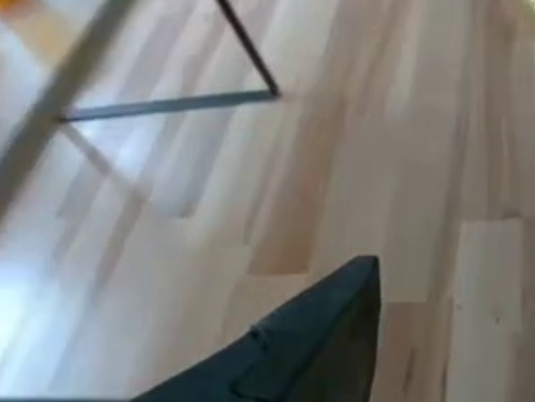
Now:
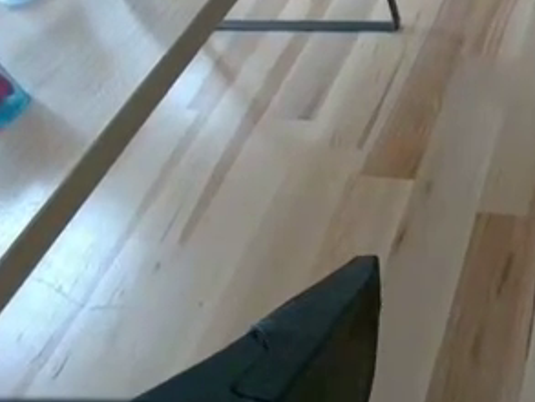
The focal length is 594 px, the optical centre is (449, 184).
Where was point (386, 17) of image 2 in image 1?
[261, 85]
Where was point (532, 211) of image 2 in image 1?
[432, 294]
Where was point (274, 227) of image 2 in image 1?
[158, 352]
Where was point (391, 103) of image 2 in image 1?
[275, 185]
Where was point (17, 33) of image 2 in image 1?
out of view
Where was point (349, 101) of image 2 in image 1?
[230, 189]
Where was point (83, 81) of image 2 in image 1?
out of view
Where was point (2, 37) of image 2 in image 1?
out of view
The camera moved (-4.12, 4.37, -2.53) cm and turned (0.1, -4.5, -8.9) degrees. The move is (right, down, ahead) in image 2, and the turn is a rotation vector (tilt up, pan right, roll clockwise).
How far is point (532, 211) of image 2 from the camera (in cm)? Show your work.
In image 1: (432, 294)
Lens distortion: small
With the camera's turn undone = (432, 294) rotated by (-0.1, 4.5, 8.9) degrees = (462, 295)
Shift in y = 295 - 211 = 84 px
Pixels from centre = 295 - 184 = 111 px
Depth = (focal length * move down - pixels from centre * move ahead) / shift = (594 * 4.37 - 111 * (-2.53)) / 84 = (2595.78 - (-280.83)) / 84 = 2876.61 / 84 = 34.2 cm
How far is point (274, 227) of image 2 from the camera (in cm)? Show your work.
In image 1: (158, 352)
Lens distortion: small
With the camera's turn undone = (158, 352) rotated by (-0.1, 4.5, 8.9) degrees = (192, 305)
Shift in x = 192 - 274 = -82 px
Pixels from centre = 192 - 449 = -257 px
Depth = (focal length * move right - pixels from centre * move ahead) / shift = (594 * (-4.12) - (-257) * (-2.53)) / (-82) = (-2447.28 - 650.21) / (-82) = -3097.49 / (-82) = 37.8 cm
